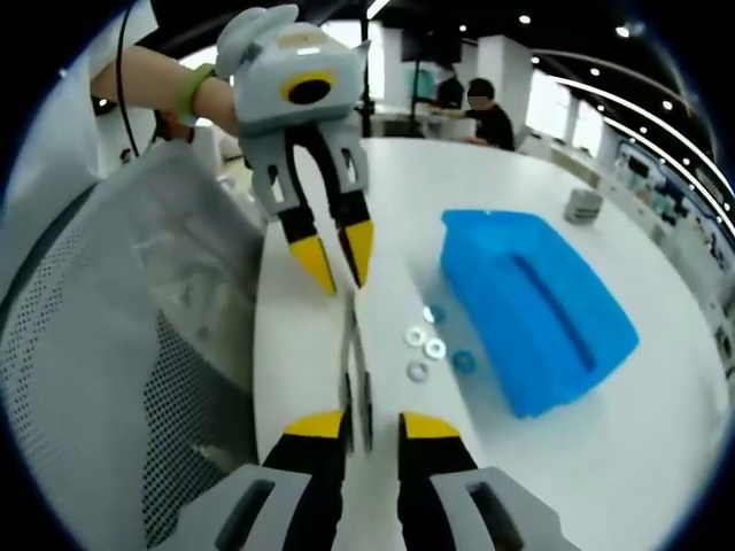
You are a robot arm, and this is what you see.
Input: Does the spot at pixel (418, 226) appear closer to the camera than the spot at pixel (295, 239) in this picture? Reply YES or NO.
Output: NO
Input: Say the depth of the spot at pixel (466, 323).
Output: Around 175 mm.
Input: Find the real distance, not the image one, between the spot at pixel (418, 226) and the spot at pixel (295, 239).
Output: Straight line: 160 mm.
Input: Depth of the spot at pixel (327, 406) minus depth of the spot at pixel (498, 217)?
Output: Looks like -63 mm.
